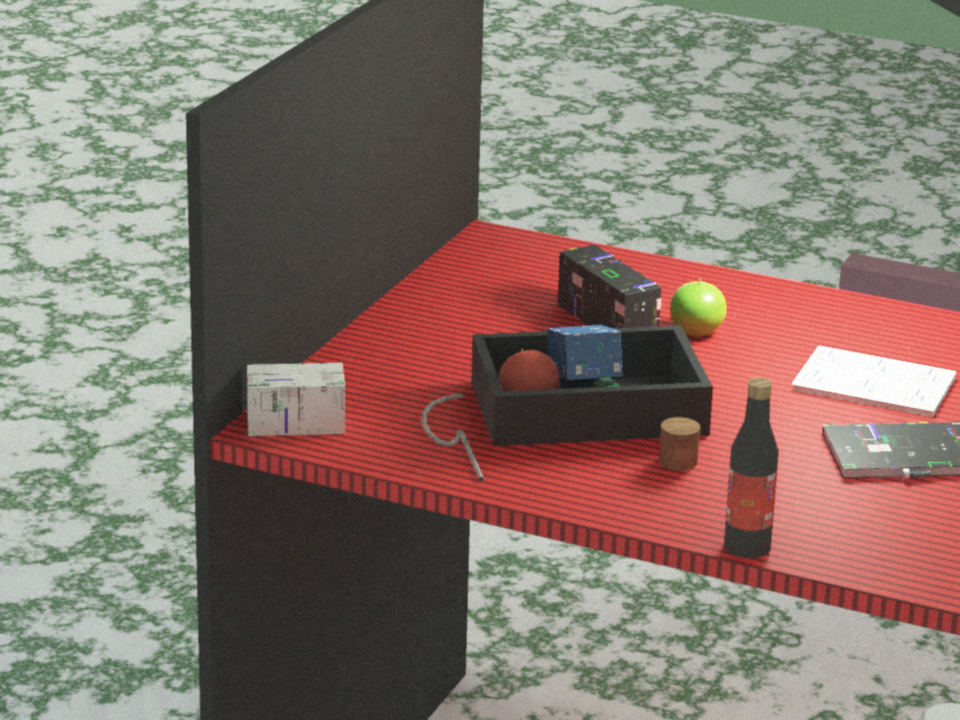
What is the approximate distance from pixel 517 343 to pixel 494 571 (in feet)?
4.469

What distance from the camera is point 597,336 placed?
3.602m

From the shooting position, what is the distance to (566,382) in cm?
368.8

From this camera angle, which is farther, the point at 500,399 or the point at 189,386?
the point at 189,386

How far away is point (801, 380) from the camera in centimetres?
377.1

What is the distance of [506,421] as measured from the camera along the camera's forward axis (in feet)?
11.718

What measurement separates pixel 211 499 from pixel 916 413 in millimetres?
986

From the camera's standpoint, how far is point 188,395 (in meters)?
5.676

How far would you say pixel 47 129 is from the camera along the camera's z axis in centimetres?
711.0

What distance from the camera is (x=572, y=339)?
3.597 metres

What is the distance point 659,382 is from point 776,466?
0.506 m

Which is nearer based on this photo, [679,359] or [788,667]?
[679,359]

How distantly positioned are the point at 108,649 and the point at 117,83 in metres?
3.027

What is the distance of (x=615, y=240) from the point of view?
651.2cm

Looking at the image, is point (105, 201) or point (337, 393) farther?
point (105, 201)

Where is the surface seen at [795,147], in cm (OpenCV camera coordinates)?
(84.7, -57.1, 712.8)

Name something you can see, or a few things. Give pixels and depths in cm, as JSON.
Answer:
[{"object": "book", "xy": [874, 381], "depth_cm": 377.4}, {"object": "box", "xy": [295, 399], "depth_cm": 357.7}]

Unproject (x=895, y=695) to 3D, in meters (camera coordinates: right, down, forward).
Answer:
(0.731, 0.590, 4.668)
